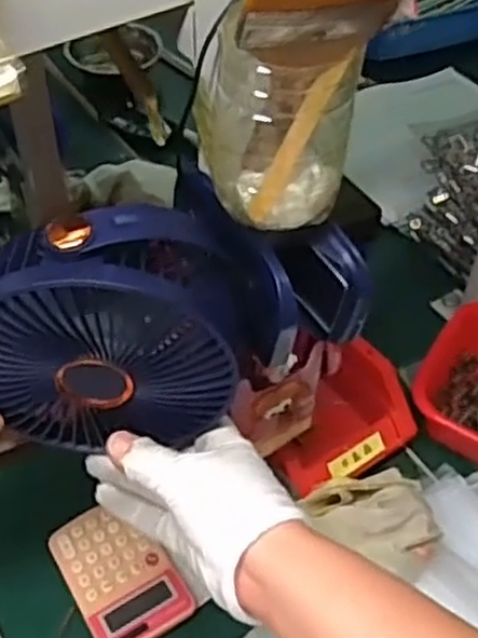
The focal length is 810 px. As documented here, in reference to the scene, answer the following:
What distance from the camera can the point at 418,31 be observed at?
1.193 meters

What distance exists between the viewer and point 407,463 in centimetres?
72.0

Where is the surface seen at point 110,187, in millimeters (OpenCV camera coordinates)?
(-141, -145, 876)

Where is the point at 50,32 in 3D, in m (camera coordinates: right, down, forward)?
(-0.087, -0.132, 0.365)

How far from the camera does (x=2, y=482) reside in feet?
2.428

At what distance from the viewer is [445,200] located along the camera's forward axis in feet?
2.687

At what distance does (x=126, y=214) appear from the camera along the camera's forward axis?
1.276ft

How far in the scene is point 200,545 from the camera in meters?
0.408

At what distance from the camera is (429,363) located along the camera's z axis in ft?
2.434

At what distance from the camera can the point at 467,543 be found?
0.669m

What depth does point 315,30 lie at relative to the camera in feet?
1.053

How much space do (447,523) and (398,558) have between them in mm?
112

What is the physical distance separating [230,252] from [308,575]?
16.4 centimetres

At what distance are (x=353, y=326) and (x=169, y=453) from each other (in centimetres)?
12.4

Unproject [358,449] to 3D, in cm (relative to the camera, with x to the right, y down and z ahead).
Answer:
(9.9, 10.7, 68.1)

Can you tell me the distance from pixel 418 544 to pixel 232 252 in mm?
302

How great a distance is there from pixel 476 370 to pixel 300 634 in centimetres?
45.5
